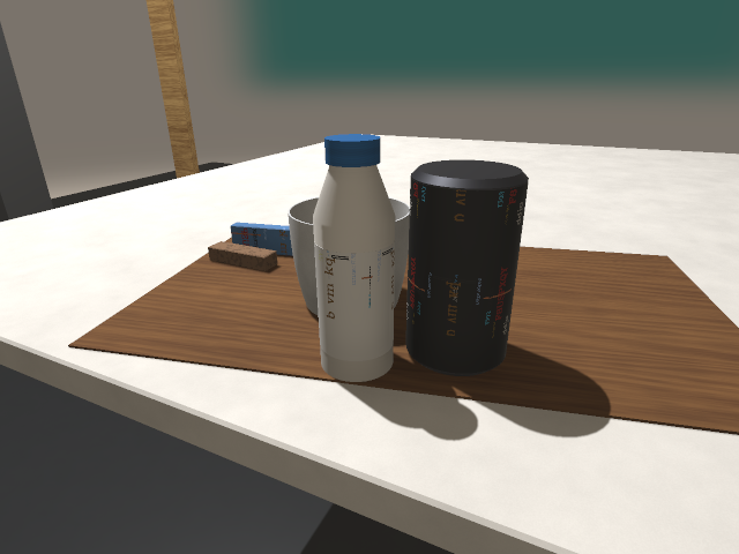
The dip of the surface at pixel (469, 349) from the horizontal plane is 90 degrees.
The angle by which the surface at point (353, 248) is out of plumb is 1 degree.
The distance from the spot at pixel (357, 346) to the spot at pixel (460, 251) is 82 mm.
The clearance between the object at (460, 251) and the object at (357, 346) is 10 mm.
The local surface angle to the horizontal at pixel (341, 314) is 90 degrees.
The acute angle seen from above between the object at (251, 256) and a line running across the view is 25 degrees.
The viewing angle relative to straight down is 66 degrees.
